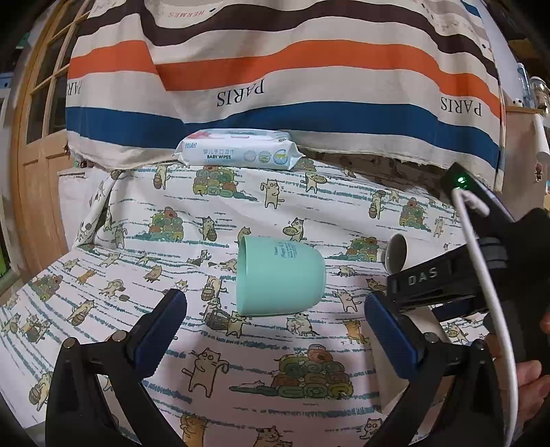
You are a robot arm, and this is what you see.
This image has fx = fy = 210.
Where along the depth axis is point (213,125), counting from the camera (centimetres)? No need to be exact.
40
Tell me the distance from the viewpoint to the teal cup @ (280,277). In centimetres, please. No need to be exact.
20
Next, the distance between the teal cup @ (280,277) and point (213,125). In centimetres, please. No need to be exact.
36
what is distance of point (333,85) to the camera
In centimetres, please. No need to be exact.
32
